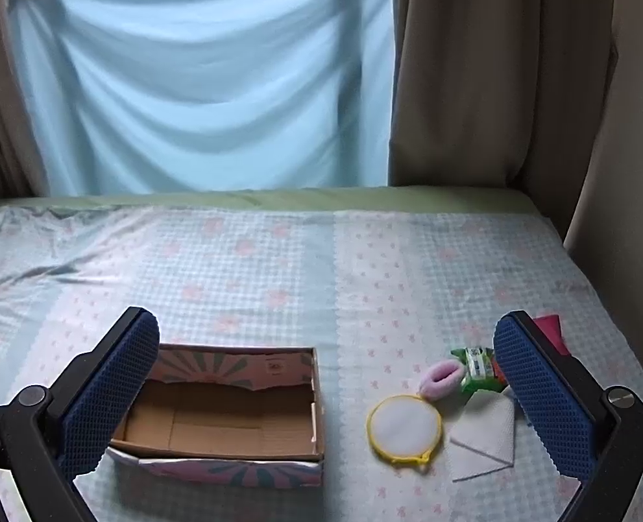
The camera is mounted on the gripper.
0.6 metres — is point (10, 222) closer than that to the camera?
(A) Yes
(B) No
(B) No
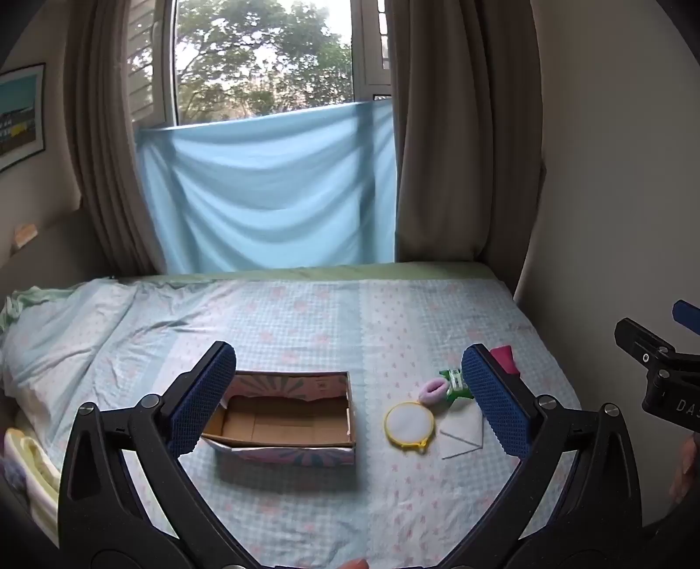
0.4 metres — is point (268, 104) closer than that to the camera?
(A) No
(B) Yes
(A) No
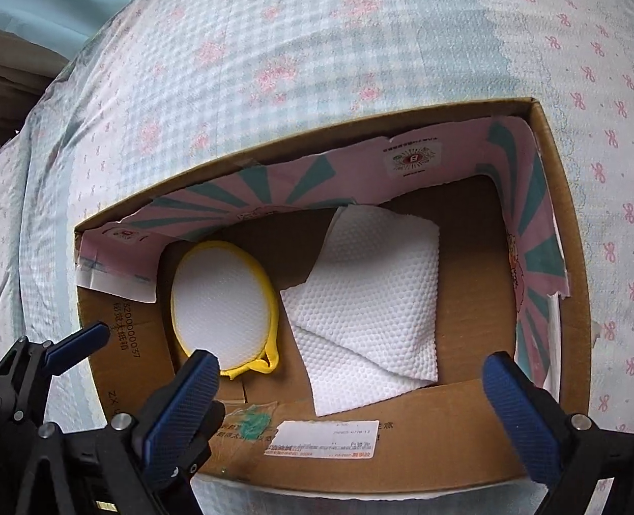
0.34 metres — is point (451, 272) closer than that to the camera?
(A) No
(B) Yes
(B) Yes
